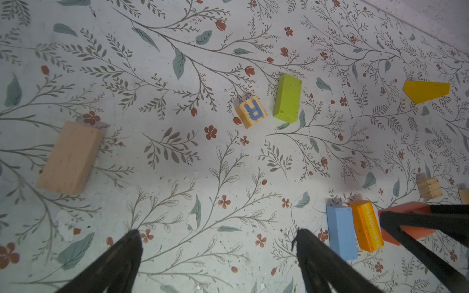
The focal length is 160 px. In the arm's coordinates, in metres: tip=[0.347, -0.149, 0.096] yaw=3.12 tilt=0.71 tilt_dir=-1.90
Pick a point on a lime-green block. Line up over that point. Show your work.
Lime-green block: at (289, 88)
Going straight down, the gripper lands at: (197, 212)
Gap right in the picture: about 0.123 m
Gap up in the picture: about 0.151 m
Picture right, in the arm's axes = (cos(yaw), sin(yaw)) = (cos(3.12), sin(3.12)) = (-1.000, 0.022)
Picture up, in the arm's axes = (-sin(yaw), cos(yaw)) = (-0.022, -1.000)
Move = gap right * picture right + gap up * picture up = 0.123 * (-1.000, 0.022) + 0.151 * (-0.022, -1.000) = (-0.126, -0.148) m
New position = tip + move = (0.347, -0.149) + (-0.126, -0.148) = (0.221, -0.297) m
Length of the move = sqrt((-0.126)^2 + (-0.148)^2) = 0.194 m
Already lined up (within 0.02 m)? 0.194 >= 0.02, so no
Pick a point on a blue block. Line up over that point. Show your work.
Blue block: at (342, 243)
Going straight down, the gripper lands at: (197, 212)
Gap right in the picture: about 0.185 m
Gap up in the picture: about -0.042 m
Picture right, in the arm's axes = (cos(yaw), sin(yaw)) = (cos(3.12), sin(3.12)) = (-1.000, 0.022)
Picture up, in the arm's axes = (-sin(yaw), cos(yaw)) = (-0.022, -1.000)
Move = gap right * picture right + gap up * picture up = 0.185 * (-1.000, 0.022) + (-0.042) * (-0.022, -1.000) = (-0.184, 0.046) m
New position = tip + move = (0.347, -0.149) + (-0.184, 0.046) = (0.163, -0.103) m
Length of the move = sqrt((-0.184)^2 + 0.046^2) = 0.190 m
Already lined up (within 0.02 m)? 0.190 >= 0.02, so no
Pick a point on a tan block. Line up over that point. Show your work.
Tan block: at (66, 172)
Going straight down, the gripper lands at: (197, 212)
Gap right in the picture: about -0.120 m
Gap up in the picture: about 0.039 m
Picture right, in the arm's axes = (cos(yaw), sin(yaw)) = (cos(3.12), sin(3.12)) = (-1.000, 0.022)
Picture up, in the arm's axes = (-sin(yaw), cos(yaw)) = (-0.022, -1.000)
Move = gap right * picture right + gap up * picture up = -0.120 * (-1.000, 0.022) + 0.039 * (-0.022, -1.000) = (0.119, -0.042) m
New position = tip + move = (0.347, -0.149) + (0.119, -0.042) = (0.466, -0.191) m
Length of the move = sqrt(0.119^2 + (-0.042)^2) = 0.126 m
Already lined up (within 0.02 m)? 0.126 >= 0.02, so no
